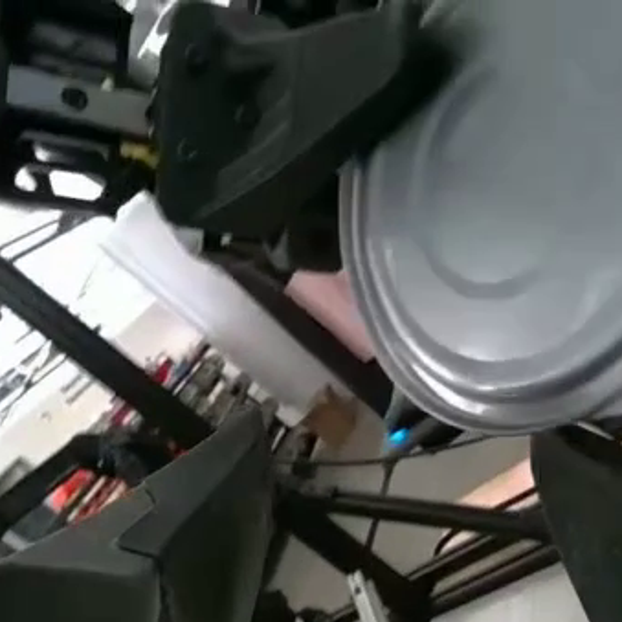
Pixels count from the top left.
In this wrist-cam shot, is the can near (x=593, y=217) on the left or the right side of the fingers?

right

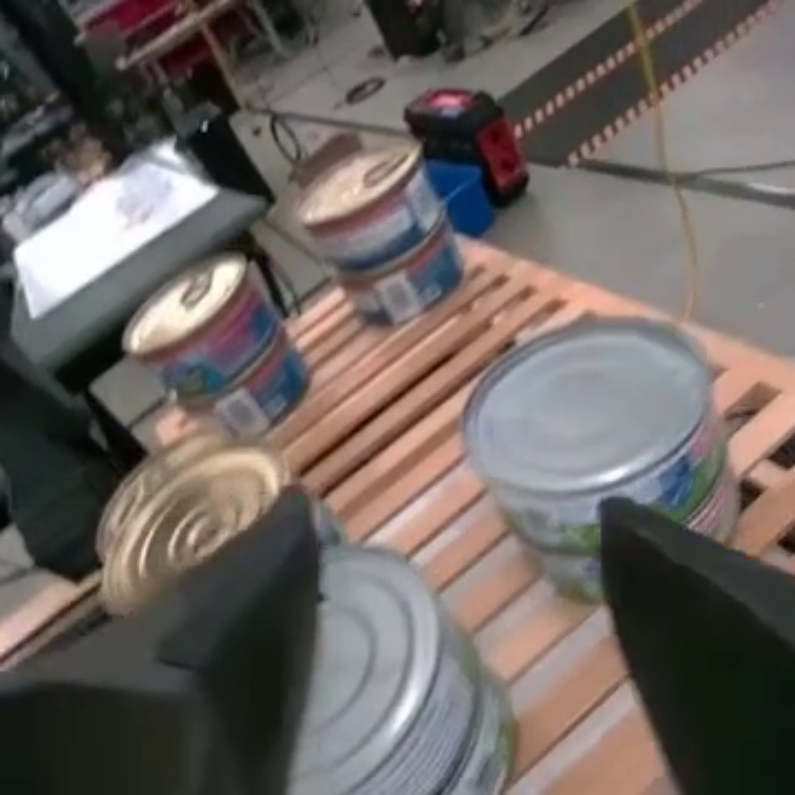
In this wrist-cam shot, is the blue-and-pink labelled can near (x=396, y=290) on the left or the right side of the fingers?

left

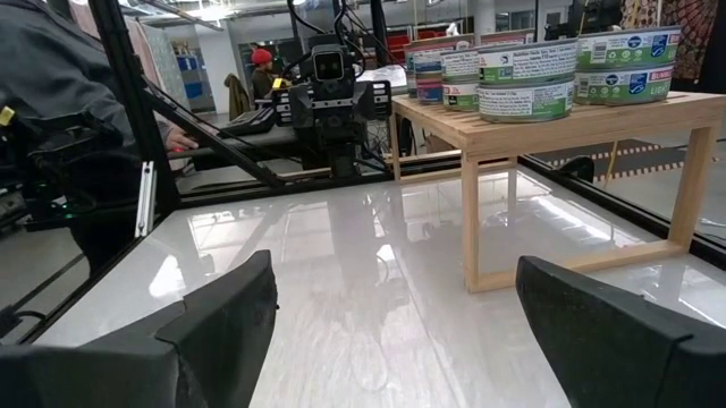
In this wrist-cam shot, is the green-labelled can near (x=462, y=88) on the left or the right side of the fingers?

right

